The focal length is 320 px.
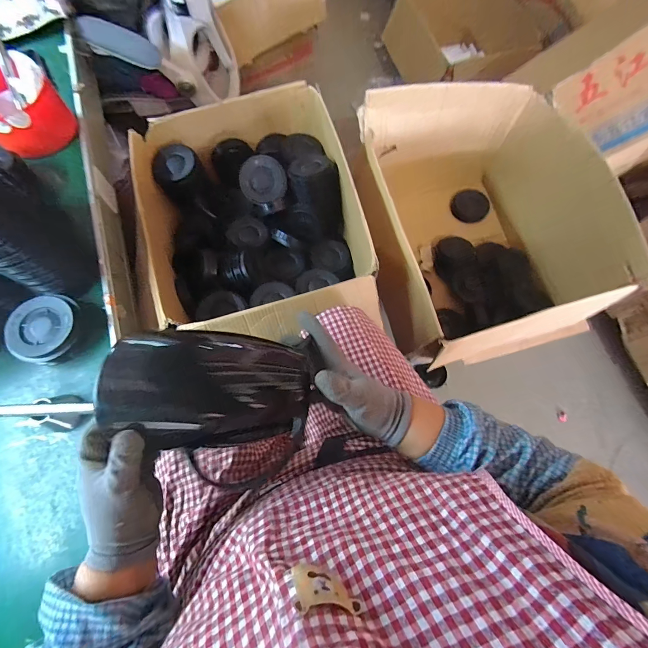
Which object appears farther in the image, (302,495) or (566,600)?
(302,495)

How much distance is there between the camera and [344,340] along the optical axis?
0.51 m

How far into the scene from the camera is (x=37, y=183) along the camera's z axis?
710mm

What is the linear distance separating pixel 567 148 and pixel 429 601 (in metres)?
1.03

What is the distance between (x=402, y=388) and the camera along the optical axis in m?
0.47

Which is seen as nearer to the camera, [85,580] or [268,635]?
[268,635]

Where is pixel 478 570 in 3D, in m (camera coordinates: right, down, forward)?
(0.101, 0.161, 0.209)

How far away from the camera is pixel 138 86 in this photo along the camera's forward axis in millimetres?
1225

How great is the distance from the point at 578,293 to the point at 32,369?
1421mm

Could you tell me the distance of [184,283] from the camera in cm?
78.8

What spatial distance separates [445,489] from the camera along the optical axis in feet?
0.88

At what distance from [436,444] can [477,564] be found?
12.5 centimetres

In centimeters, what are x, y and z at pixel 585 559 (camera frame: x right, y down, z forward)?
(16.7, 15.1, 20.5)

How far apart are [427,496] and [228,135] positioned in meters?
1.05

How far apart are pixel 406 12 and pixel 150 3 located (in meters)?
1.33

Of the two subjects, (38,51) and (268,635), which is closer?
(268,635)

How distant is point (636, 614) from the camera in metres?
0.16

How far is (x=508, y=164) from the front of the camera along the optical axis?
1013 mm

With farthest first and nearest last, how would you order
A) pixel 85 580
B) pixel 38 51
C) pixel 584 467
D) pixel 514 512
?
pixel 38 51
pixel 584 467
pixel 85 580
pixel 514 512

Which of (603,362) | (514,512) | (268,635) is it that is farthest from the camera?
(603,362)

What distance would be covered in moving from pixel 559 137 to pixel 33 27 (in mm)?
1441

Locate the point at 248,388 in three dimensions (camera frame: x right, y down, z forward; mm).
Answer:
(-87, 75, 371)

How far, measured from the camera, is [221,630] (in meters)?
0.22
